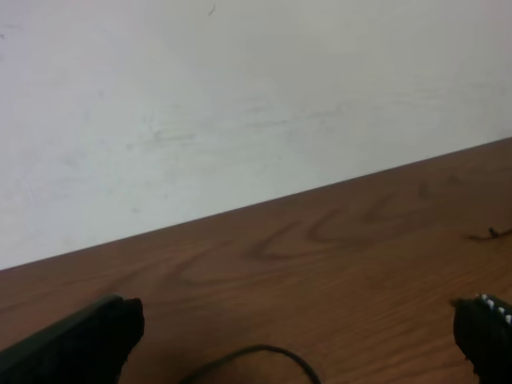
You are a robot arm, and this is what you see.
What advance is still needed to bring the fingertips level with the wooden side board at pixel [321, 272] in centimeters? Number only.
31.2
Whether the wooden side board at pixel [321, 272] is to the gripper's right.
Yes.
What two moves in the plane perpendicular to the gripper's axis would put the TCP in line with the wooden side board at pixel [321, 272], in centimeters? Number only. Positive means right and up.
2.8, -23.8
